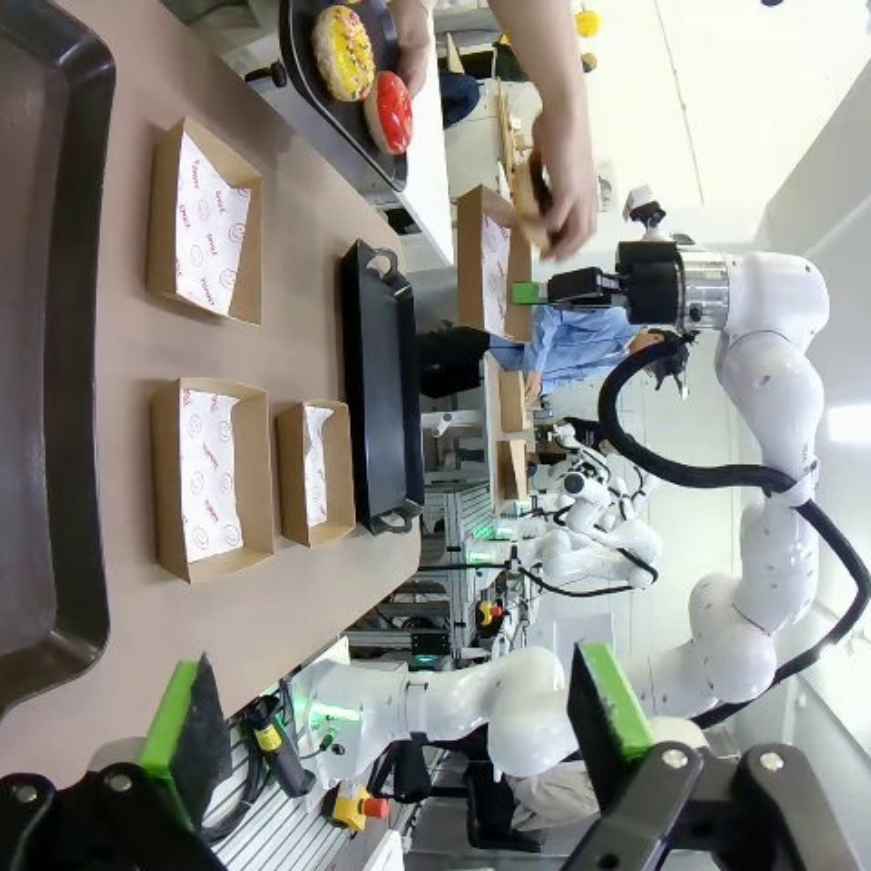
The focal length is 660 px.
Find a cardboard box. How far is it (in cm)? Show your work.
Pixel: (251, 412)
Edge pixels: (208, 380), (217, 576)
Size in the image = sqrt((217 - 208)^2 + (576 - 380)^2) = 196 px
Real size ≈ 15.8 cm
Depth = focal length * real size / size in the image = 660 * 15.8 / 196 = 53.2 cm
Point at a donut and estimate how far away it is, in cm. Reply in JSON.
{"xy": [389, 100], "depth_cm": 62.4}
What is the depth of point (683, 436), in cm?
424.2
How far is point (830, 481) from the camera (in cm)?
309.5
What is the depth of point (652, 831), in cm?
7.8
